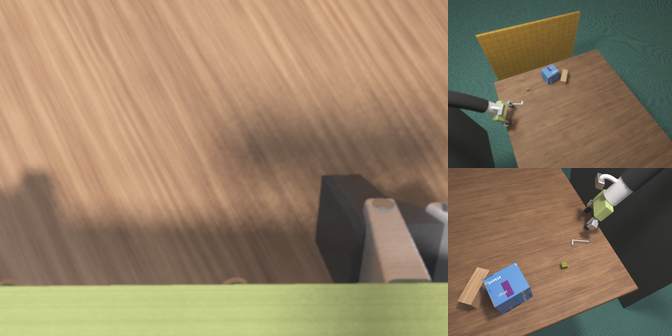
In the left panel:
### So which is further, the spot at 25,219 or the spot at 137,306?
The spot at 25,219

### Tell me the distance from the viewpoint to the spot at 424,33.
16.9 cm

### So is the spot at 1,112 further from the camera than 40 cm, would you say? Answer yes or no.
No

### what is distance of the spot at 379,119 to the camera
16.6 cm

